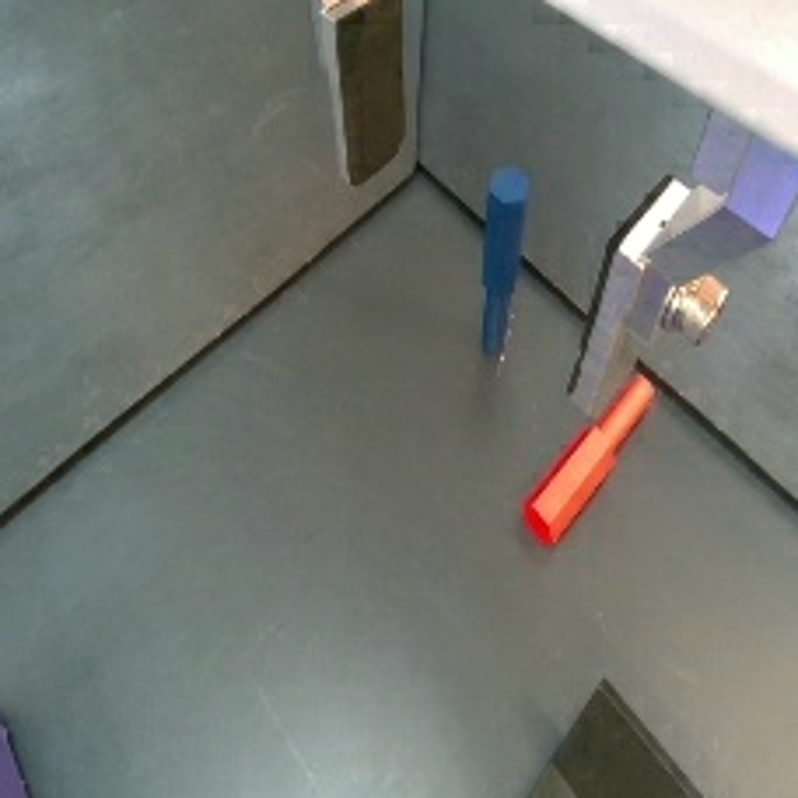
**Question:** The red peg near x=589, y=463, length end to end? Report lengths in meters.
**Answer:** about 0.099 m

